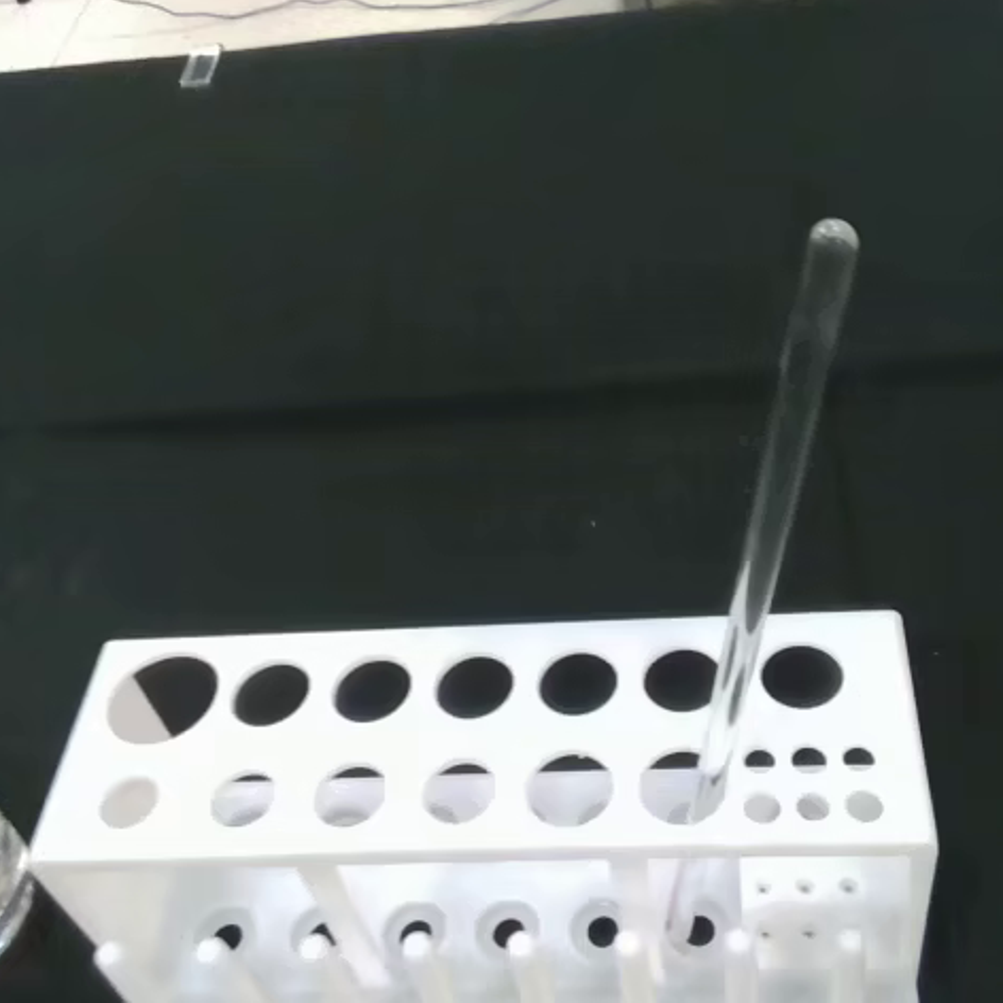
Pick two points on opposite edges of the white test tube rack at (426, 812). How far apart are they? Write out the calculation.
Real span ≈ 22.6 cm
Edge pixels: (45, 807), (929, 807)
Span in the image = 929 − 45 = 884 px
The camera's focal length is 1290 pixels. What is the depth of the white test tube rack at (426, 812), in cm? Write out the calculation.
Distance = focal length × real span ÷ span in the image = 1290 × 22.6 ÷ 884 = 33.0 cm
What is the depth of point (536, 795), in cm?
34.4
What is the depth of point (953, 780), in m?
0.420
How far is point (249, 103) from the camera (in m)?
0.767
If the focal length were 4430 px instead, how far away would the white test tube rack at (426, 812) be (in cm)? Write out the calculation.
Distance = focal length × real span ÷ span in the image = 4430 × 22.6 ÷ 884 = 113.3 cm
